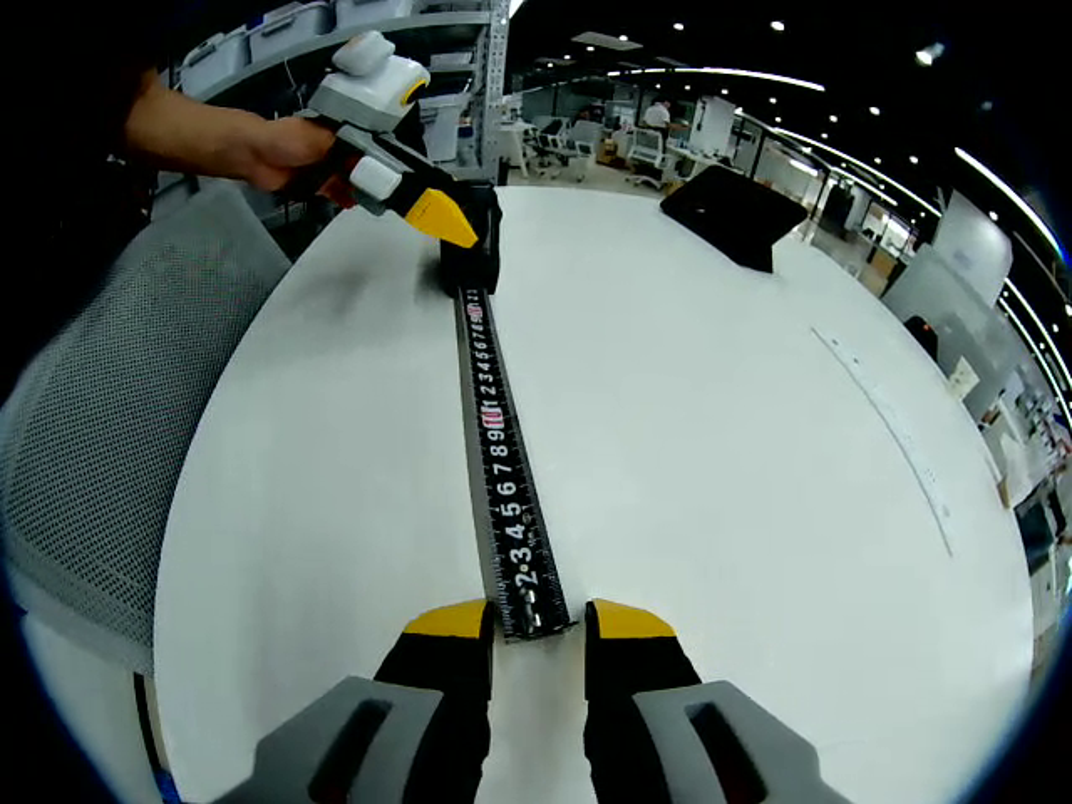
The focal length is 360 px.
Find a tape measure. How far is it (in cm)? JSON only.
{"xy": [530, 598], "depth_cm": 10.8}
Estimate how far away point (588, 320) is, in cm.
24.6
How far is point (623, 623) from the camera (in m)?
0.086
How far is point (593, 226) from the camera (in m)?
0.384
